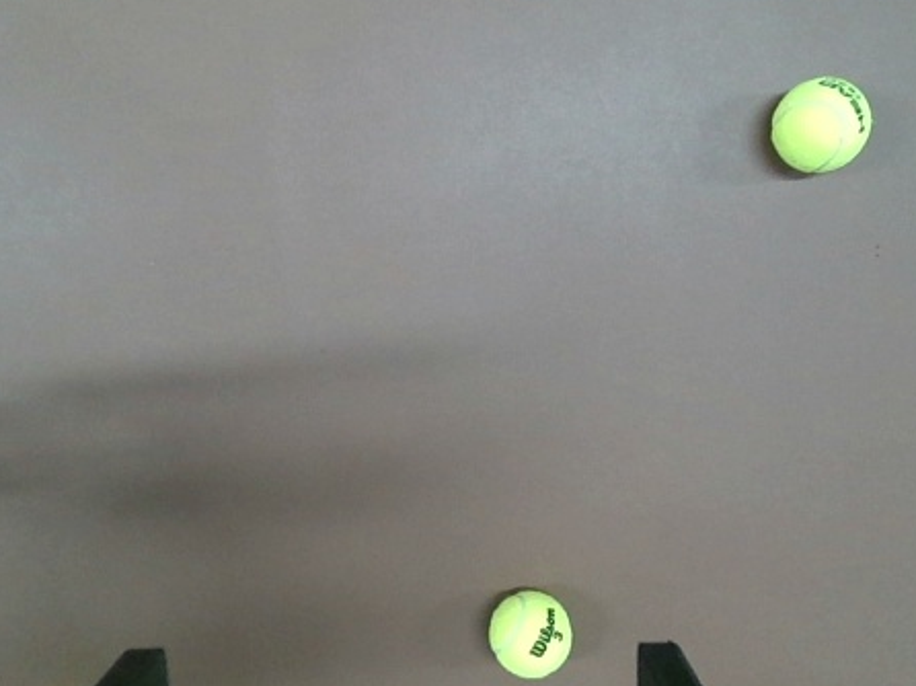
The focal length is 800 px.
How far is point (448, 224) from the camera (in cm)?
63.3
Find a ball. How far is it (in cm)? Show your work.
Location: (824, 116)
Edges: (788, 92), (854, 157)
Size in the image = sqrt((854 - 788)^2 + (157 - 92)^2) = 93 px
True size: about 6.6 cm
Depth = focal length * true size / size in the image = 800 * 6.6 / 93 = 56.8 cm
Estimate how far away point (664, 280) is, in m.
0.64
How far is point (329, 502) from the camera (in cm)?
67.7
